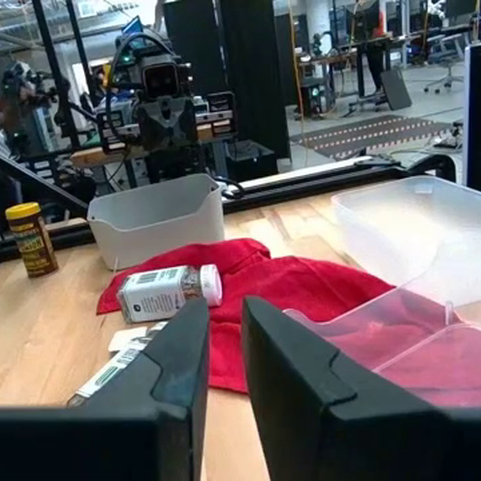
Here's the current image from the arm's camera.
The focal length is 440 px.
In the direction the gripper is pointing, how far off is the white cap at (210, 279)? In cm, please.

30.8 centimetres

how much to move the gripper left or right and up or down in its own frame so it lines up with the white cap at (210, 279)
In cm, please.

1.4 centimetres to the right and 13.8 centimetres down

